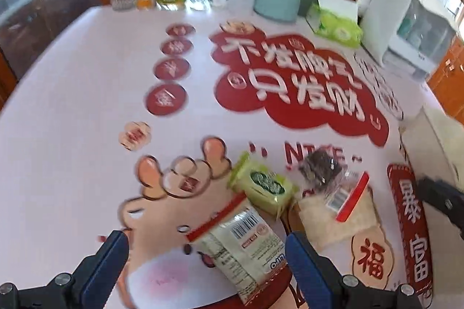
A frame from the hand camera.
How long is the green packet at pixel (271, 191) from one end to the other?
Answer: I'd say 6.5 cm.
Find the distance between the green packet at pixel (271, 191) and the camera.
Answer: Its depth is about 20.6 cm.
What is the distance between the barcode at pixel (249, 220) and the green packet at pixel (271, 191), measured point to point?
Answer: approx 3.7 cm
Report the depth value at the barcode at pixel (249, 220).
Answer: It's 19.4 cm away.
